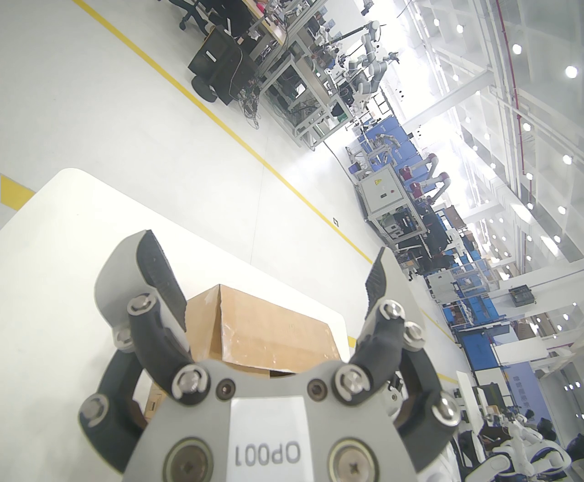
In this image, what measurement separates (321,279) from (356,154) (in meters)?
4.936

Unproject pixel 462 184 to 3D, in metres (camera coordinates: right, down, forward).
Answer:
(5.842, -1.682, 6.622)

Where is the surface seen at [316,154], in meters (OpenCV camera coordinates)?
(0.698, -1.491, 3.904)

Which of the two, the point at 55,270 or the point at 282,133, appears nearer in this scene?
the point at 55,270

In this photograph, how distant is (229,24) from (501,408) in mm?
7626

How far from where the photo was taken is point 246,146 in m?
2.187

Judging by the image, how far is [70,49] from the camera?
1116 millimetres

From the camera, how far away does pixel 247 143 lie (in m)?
2.246

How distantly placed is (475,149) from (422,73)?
2.788 m

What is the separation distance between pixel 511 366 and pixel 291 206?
376.88 inches

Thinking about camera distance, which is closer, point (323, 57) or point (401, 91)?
point (323, 57)

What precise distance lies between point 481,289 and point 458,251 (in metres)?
2.358

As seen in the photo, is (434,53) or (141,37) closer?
(141,37)

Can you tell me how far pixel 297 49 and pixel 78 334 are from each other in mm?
3788

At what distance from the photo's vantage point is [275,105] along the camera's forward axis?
3.410m

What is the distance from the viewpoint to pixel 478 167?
629.5cm

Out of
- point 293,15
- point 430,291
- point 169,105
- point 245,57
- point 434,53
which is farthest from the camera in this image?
point 430,291

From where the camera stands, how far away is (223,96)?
2151 mm

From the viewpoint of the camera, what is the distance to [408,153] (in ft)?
18.286

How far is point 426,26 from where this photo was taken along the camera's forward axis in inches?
197.57

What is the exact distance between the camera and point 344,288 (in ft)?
8.268

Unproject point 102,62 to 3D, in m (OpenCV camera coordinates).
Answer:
(-1.110, -1.107, 1.264)

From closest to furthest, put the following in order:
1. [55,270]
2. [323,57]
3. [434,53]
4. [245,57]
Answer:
[55,270], [245,57], [323,57], [434,53]
